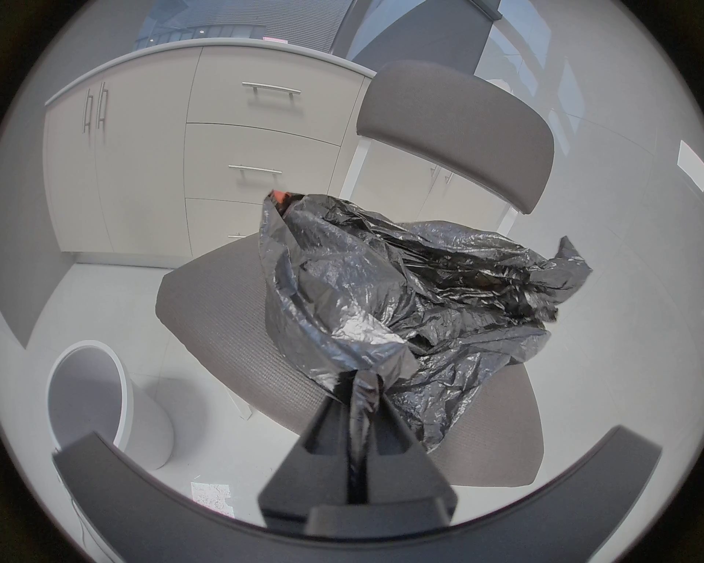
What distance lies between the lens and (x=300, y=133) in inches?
16.87

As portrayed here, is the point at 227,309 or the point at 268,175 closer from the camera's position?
the point at 227,309

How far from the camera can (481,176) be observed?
279 millimetres

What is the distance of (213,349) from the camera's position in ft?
0.320

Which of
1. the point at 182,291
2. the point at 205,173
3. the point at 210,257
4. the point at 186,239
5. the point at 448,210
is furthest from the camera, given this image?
the point at 448,210

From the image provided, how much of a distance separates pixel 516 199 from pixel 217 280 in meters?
0.469

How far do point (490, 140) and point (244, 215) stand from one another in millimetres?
658

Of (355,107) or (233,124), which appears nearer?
(233,124)

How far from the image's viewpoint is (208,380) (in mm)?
401

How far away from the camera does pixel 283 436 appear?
0.369 metres

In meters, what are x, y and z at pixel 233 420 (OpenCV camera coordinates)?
(-0.291, 0.339, 0.351)

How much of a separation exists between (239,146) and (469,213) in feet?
3.065

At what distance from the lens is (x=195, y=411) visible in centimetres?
32.4

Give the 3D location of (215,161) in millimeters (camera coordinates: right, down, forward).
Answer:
(-381, -336, 403)

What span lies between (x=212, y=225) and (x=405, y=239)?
62.2cm

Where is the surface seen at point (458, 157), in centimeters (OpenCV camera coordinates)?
(19.2, -22.5, 27.7)

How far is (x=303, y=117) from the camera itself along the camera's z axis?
0.401 meters

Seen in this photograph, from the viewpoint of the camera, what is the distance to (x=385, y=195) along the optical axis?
62.9cm

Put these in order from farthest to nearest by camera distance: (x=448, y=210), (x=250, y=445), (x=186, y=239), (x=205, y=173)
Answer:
(x=448, y=210)
(x=186, y=239)
(x=205, y=173)
(x=250, y=445)

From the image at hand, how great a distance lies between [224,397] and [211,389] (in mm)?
44

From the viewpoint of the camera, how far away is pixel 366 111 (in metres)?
0.287

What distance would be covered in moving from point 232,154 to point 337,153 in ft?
0.982

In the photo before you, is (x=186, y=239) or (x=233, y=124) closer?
(x=233, y=124)
